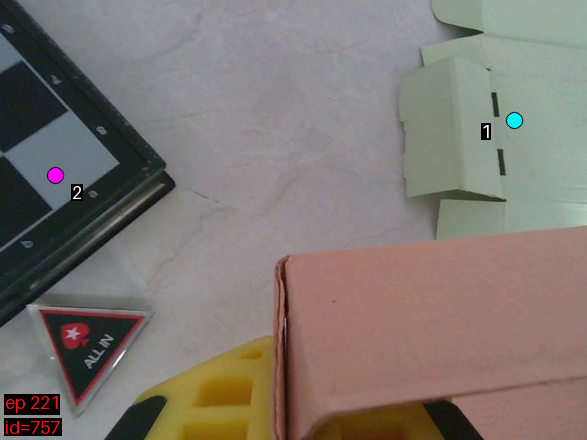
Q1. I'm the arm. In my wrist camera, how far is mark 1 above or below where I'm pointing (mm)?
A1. up by 23

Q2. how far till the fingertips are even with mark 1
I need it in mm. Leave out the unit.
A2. 203

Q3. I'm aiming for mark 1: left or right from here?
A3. right

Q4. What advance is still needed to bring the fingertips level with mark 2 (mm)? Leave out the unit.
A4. 113

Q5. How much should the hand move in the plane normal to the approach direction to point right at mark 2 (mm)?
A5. left by 124 / up by 11

